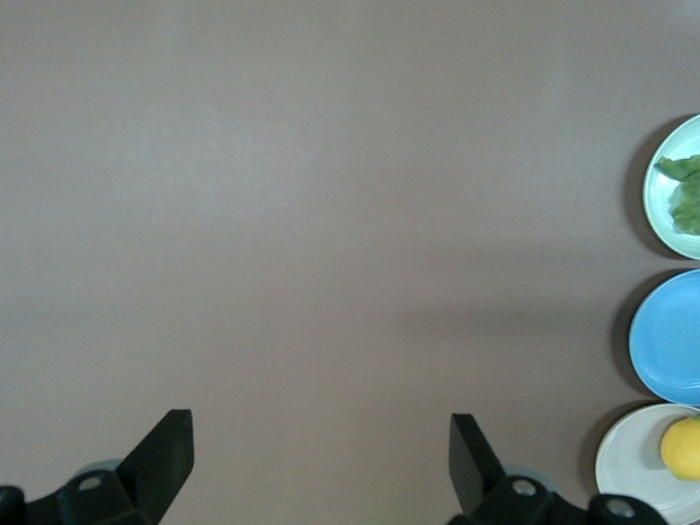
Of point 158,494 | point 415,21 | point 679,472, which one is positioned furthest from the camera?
point 679,472

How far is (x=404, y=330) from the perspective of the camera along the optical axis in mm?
634

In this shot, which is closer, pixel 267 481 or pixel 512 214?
pixel 512 214

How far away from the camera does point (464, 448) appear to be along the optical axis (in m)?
0.126

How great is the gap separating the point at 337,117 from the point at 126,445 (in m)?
0.586

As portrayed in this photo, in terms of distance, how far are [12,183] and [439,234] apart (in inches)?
23.87

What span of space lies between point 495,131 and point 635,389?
17.04 inches

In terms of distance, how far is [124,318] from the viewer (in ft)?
2.095

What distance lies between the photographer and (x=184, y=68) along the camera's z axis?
1.933 feet

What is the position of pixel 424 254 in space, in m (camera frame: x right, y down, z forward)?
(0.105, -0.012, 0.618)

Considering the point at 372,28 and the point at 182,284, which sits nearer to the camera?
the point at 372,28

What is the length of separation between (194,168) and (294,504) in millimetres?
530

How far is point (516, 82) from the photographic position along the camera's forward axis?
58.4cm

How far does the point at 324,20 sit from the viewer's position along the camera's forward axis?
578mm

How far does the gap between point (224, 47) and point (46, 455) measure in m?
0.669

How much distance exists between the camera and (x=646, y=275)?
2.023 feet

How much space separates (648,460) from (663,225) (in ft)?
1.159

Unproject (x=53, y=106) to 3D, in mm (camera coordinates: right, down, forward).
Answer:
(-408, -215, 599)

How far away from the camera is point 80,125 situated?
1.974ft

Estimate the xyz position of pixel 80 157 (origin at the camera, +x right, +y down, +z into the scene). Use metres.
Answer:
(-0.377, -0.147, 0.608)

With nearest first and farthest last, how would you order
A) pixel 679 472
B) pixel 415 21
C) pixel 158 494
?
pixel 158 494, pixel 415 21, pixel 679 472

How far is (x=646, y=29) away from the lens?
1.878 feet

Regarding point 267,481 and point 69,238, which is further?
point 267,481
